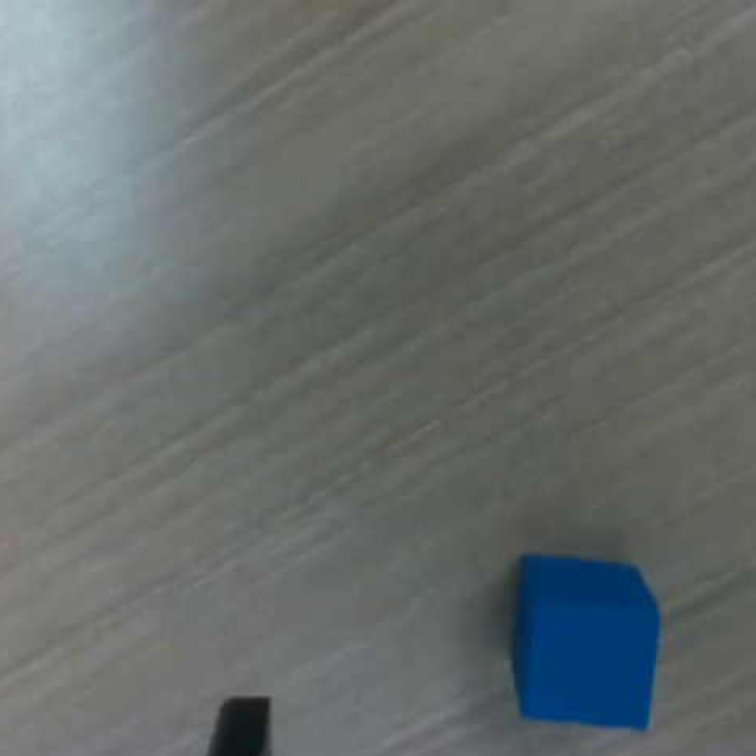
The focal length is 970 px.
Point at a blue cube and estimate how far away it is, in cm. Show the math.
Location: (590, 620)
Edges: (578, 721), (594, 562)
Apparent size = sqrt((594 - 578)^2 + (721 - 562)^2) = 160 px
Physical size: about 3.4 cm
Distance = focal length * physical size / apparent size = 970 * 3.4 / 160 = 20.6 cm
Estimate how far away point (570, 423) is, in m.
0.210
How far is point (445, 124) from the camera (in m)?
0.202
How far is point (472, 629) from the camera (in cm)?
21.9
